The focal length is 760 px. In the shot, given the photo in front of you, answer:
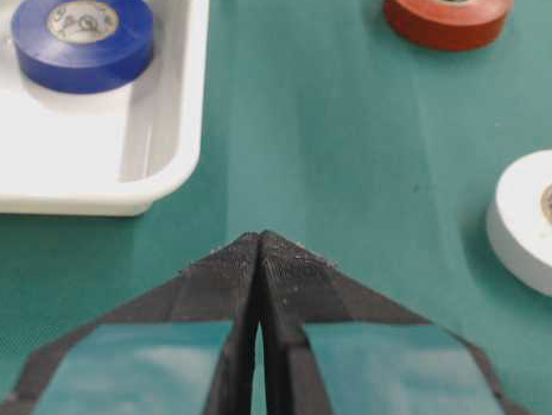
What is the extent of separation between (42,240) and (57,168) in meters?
0.044

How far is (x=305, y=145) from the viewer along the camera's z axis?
383 millimetres

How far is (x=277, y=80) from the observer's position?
41.4 cm

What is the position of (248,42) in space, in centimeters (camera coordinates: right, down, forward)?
(-1.6, -9.4, 43.4)

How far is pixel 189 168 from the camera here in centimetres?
31.5

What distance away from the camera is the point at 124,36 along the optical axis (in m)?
0.398

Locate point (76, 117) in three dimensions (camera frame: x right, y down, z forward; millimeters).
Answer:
(-102, -46, 383)

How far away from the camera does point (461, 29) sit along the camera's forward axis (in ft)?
1.406

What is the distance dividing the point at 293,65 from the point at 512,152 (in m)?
0.125

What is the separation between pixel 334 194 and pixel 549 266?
10.1 centimetres

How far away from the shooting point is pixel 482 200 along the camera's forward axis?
14.47 inches

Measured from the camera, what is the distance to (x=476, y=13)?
43.4 centimetres

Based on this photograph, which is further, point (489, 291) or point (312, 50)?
point (312, 50)

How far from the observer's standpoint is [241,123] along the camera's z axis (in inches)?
15.36

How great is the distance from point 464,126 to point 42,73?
0.727 ft

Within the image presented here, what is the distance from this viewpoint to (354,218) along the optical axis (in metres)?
0.354

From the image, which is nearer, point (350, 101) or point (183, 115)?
point (183, 115)

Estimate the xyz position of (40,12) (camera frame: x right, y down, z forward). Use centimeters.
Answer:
(-12.8, -10.6, 40.6)

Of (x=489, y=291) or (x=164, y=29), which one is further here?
(x=164, y=29)

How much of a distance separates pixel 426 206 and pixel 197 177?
0.361ft

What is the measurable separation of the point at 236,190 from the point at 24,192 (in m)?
0.101
